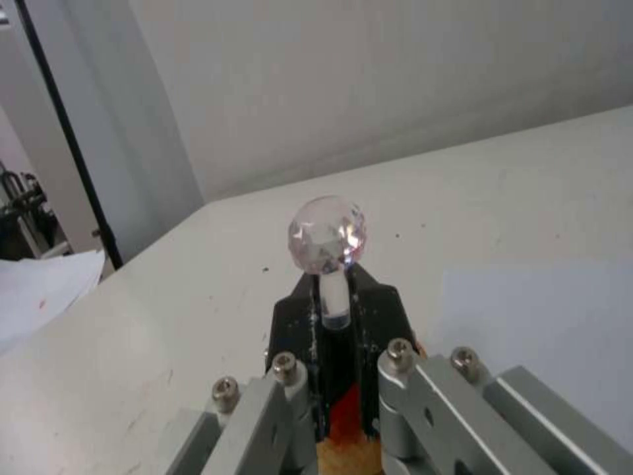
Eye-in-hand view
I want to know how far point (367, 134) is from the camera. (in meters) 0.58 meters
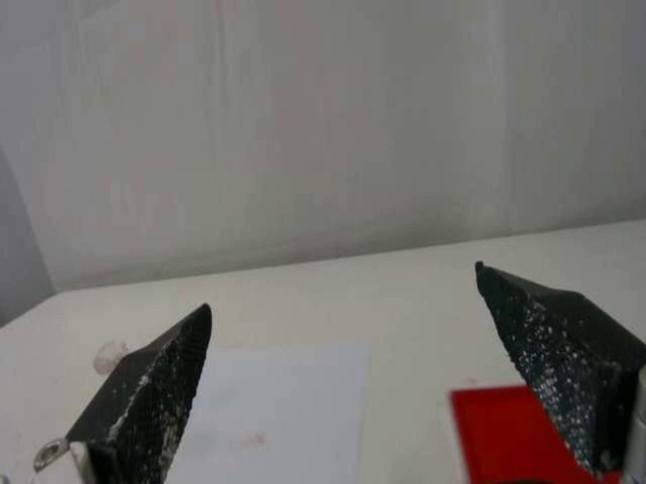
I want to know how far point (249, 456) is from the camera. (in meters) 0.28 meters
